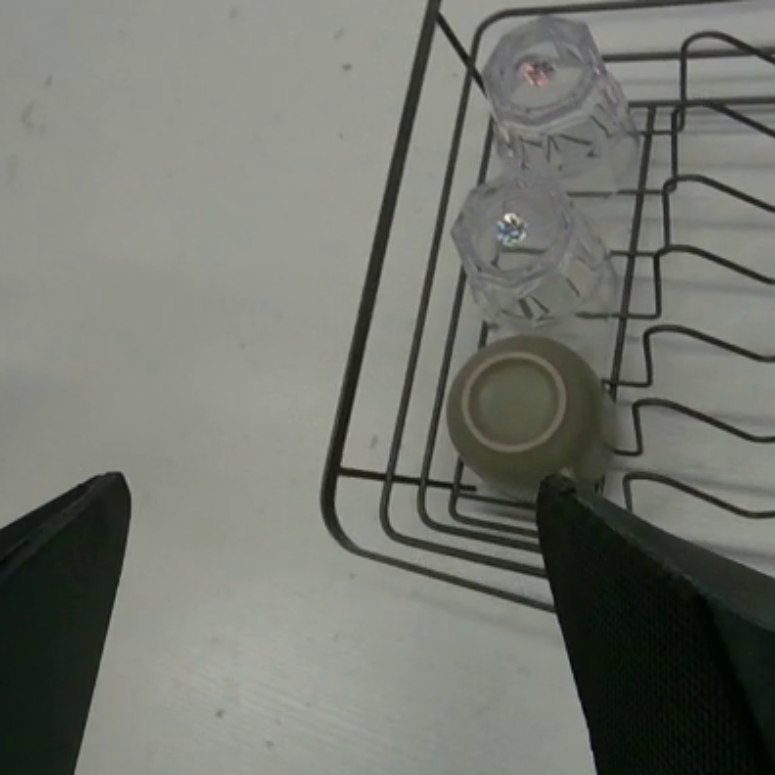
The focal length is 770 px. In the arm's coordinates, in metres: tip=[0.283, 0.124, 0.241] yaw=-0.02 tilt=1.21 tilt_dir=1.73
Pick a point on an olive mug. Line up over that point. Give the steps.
Olive mug: pixel (529, 408)
Going straight down, the gripper lands at: (546, 545)
Gap right in the picture ~ 0.011 m (measured parallel to the ground, though from here the point appears left of the landing spot)
Gap up in the picture ~ 0.045 m
Picture right, in the arm's axes = (cos(yaw), sin(yaw)) = (cos(-0.02), sin(-0.02)) = (1.000, -0.020)
Picture up, in the arm's axes = (-sin(yaw), cos(yaw)) = (0.020, 1.000)
Move = gap right * picture right + gap up * picture up = 0.011 * (1.000, -0.020) + 0.045 * (0.020, 1.000) = (0.012, 0.045) m
Goal = tip + move = (0.283, 0.124) + (0.012, 0.045) = (0.295, 0.169) m
Distance to move = sqrt(0.012**2 + 0.045**2) = 0.047 m
Lined up before the move (within 0.02 m)? 0.047 >= 0.02, so no
